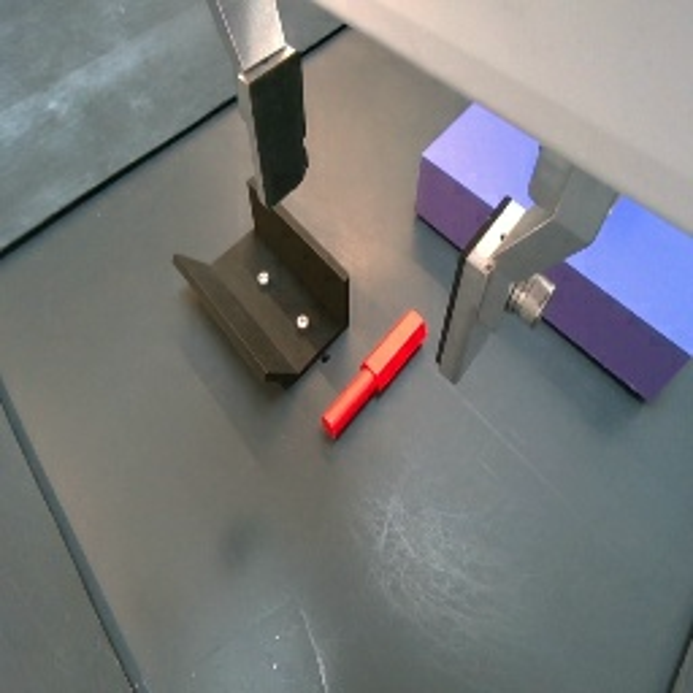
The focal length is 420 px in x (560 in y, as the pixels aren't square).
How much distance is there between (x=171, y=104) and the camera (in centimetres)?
45.2

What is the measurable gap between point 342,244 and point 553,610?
27.0 centimetres

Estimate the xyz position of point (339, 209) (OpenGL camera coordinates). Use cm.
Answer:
(0.1, 10.0, -41.5)

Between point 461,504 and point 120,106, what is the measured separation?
430 mm

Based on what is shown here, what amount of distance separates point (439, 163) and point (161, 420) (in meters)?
0.277

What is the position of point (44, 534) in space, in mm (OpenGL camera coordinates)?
(-191, -92, -271)

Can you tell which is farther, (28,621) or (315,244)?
(315,244)

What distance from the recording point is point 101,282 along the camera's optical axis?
1.232 ft

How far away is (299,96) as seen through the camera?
0.160 meters

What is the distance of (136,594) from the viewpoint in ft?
0.875

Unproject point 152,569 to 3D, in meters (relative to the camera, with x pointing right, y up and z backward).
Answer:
(-0.121, -0.109, -0.273)

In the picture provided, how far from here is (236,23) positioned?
13.8cm

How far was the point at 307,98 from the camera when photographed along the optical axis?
494 mm

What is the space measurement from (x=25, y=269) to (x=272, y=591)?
318 mm

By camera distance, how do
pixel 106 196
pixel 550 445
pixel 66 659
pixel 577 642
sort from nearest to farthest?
pixel 66 659
pixel 577 642
pixel 550 445
pixel 106 196

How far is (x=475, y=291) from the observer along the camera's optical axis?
0.351ft

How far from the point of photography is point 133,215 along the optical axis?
1.351 ft

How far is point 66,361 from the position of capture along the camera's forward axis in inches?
13.40

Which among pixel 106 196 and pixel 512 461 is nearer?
pixel 512 461

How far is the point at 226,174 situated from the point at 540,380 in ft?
1.093

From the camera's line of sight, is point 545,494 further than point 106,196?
No

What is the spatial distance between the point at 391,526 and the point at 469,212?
207mm

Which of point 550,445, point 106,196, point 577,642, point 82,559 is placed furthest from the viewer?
point 106,196
